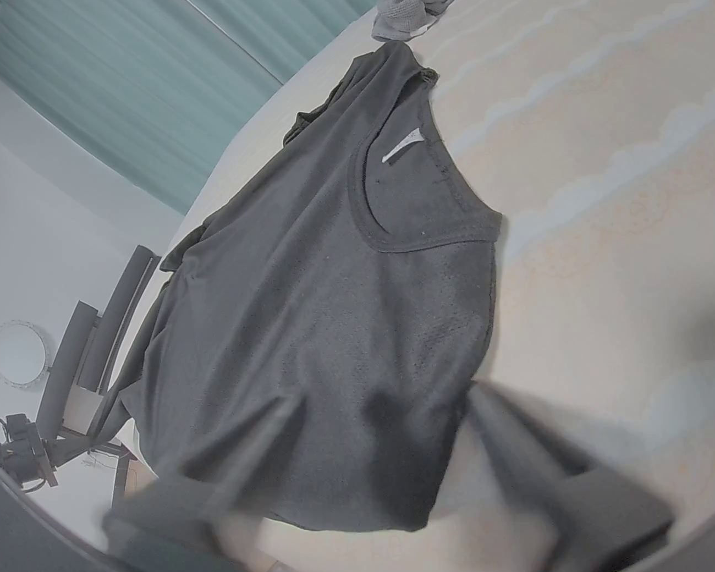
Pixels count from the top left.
(1) What is the depth separation between the spot at pixel column 397, row 396 and the spot at pixel column 370, row 231, the farther of the two?
a: 5cm b: 8cm
Solution: a
(2) what depth is the spot at pixel column 554, row 165 at
a: 9cm b: 15cm c: 36cm d: 23cm
Solution: a
(3) how far away is the spot at pixel column 498, row 364 from the camera in this shot
a: 9cm b: 4cm c: 18cm
Solution: a
(4) How far into the scene is the spot at pixel column 328, row 223, counting from the camera?
a: 39cm b: 19cm c: 81cm d: 9cm
Solution: b
(5) Which is nearer in depth, the spot at pixel column 295, row 327 or the spot at pixel column 363, row 166?
a: the spot at pixel column 363, row 166 b: the spot at pixel column 295, row 327
Solution: b
